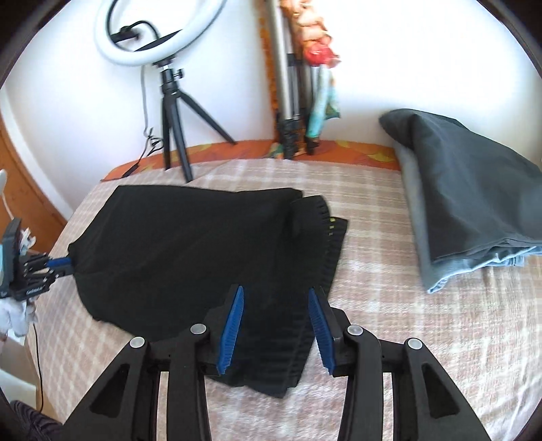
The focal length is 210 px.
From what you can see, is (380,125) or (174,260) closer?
(174,260)

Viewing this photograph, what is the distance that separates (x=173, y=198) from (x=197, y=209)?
2.46 inches

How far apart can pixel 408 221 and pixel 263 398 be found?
0.237 m

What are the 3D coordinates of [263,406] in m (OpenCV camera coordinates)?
(-0.008, 0.138, 0.126)

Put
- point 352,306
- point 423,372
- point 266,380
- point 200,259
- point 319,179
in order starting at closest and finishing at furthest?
point 423,372
point 266,380
point 352,306
point 200,259
point 319,179

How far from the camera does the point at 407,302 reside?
15.7cm

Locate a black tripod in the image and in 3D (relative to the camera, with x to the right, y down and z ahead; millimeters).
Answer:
[173, 119], at (-163, -188, 274)

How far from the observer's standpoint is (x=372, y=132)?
0.308m

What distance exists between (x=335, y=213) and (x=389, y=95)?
231 mm

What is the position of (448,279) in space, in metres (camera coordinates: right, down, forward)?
(0.172, 0.043, 0.147)

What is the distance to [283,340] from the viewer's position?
146 mm

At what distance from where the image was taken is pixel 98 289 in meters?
0.194

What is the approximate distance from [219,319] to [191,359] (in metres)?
0.026

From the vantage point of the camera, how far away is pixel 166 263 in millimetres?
222

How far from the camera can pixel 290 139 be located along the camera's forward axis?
0.272 meters

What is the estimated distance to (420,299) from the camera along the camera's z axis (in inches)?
6.09

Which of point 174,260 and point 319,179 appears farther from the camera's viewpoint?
point 319,179

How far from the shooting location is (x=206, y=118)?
32.7 cm

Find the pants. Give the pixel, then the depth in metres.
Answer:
(190,251), 0.227 metres
